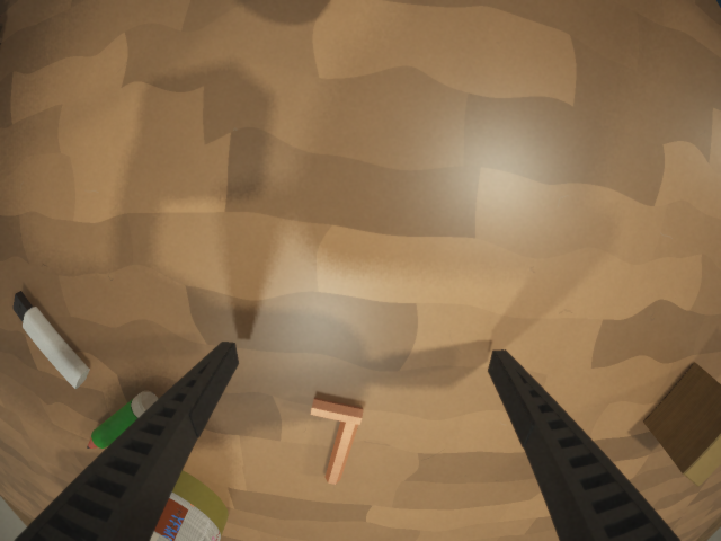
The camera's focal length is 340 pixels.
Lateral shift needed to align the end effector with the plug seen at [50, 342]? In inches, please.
left: 5.6
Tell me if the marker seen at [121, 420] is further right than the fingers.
No
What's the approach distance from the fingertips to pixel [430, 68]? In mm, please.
9
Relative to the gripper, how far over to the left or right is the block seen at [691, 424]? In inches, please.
right: 5.7
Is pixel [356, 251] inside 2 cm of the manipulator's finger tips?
No
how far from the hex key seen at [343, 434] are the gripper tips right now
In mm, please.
35
